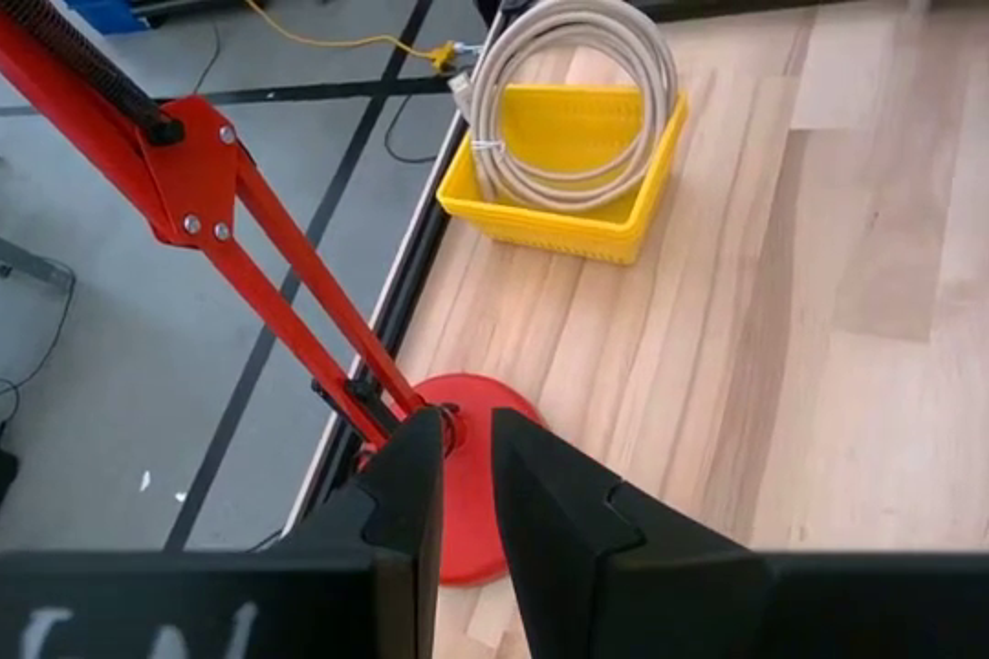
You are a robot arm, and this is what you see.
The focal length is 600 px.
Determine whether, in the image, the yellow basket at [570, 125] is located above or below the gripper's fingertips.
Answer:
Above.
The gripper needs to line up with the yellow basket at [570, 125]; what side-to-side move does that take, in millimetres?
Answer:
108 millimetres to the right.
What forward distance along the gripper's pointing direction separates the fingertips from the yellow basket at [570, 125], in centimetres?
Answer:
38.9 centimetres.
